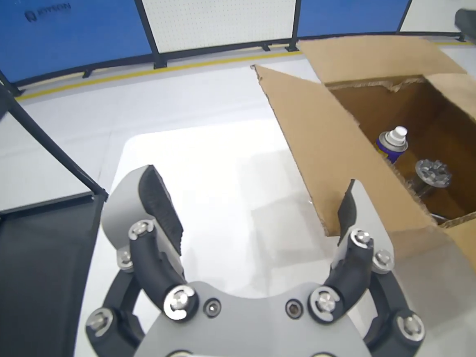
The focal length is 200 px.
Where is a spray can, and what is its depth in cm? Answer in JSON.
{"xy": [390, 144], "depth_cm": 28.9}
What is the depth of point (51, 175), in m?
1.154
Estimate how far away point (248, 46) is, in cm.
215.2
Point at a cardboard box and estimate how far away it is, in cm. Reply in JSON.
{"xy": [380, 84], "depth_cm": 30.7}
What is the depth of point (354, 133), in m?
0.215
